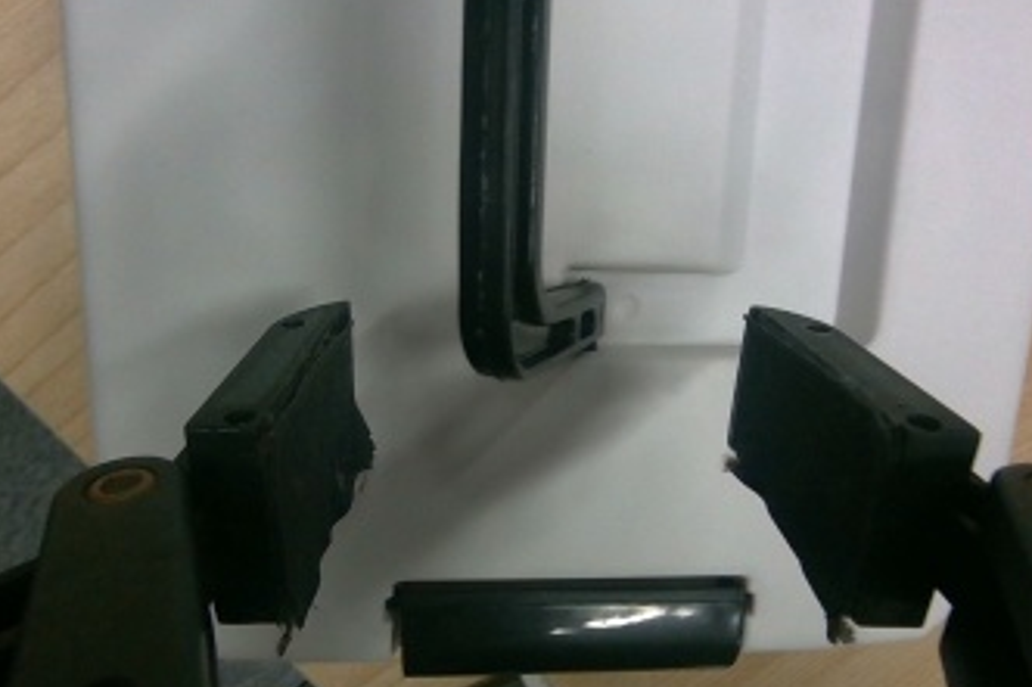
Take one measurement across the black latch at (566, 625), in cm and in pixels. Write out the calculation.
Real size ≈ 6.8 cm
Edges: (403, 630), (747, 620)
Apparent size = √((747 − 403)² + (630 − 620)²) = 344 px
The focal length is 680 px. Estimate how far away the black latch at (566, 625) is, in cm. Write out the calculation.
Depth = focal length × real size / apparent size = 680 × 6.8 / 344 = 13.4 cm
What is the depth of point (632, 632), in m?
0.132
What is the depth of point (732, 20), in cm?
12.4
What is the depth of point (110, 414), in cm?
12.4
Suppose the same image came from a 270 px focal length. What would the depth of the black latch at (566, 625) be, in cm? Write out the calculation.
Depth = focal length × real size / apparent size = 270 × 6.8 / 344 = 5.3 cm
